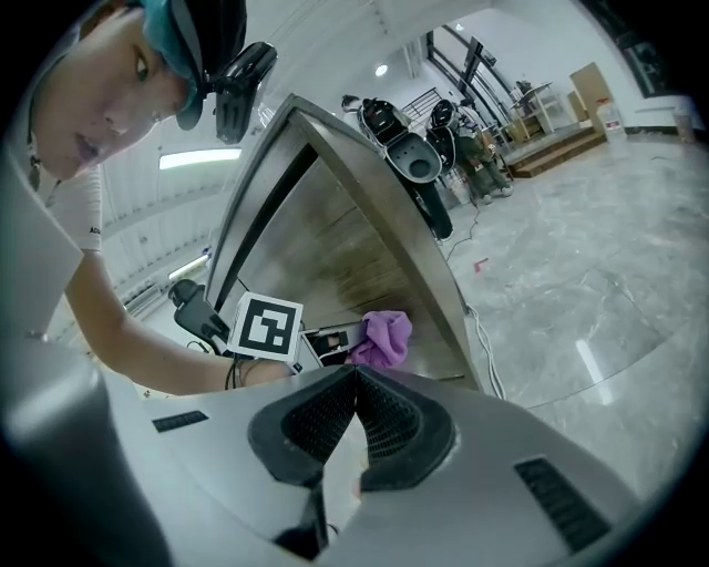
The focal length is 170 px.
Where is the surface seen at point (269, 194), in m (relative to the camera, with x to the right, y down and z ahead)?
(-0.131, -0.135, 0.222)

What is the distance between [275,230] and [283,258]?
52mm

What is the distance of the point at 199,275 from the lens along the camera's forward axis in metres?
3.760

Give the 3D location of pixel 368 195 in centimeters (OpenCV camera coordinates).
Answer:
(1.4, -10.1, 18.2)

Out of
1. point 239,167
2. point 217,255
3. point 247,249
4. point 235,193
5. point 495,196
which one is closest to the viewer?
point 235,193

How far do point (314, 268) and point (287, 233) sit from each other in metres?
0.072

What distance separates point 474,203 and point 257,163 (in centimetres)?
247.5

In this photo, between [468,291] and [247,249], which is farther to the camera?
[468,291]

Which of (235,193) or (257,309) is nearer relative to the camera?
(257,309)

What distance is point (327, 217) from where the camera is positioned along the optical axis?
0.708ft

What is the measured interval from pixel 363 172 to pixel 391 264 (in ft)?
0.452

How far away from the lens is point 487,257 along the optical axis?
0.844 metres

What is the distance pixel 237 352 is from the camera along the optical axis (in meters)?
0.136

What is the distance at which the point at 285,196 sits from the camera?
0.721 ft

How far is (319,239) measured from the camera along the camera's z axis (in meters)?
0.239

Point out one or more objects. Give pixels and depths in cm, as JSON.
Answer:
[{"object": "cloth", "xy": [382, 339], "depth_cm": 23.0}]

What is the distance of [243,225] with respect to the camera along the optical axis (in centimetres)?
27.5

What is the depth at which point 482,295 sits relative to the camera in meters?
0.673
